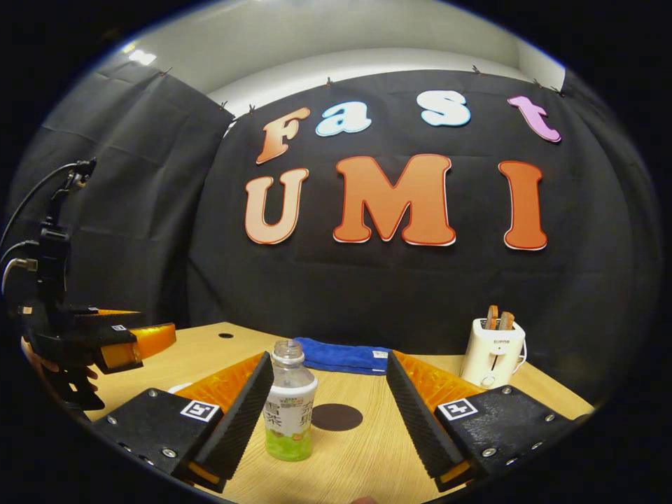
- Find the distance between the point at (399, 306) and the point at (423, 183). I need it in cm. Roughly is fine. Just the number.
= 39
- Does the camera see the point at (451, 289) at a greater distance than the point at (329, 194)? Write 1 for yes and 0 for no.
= 0
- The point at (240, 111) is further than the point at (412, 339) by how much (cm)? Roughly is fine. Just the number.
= 68
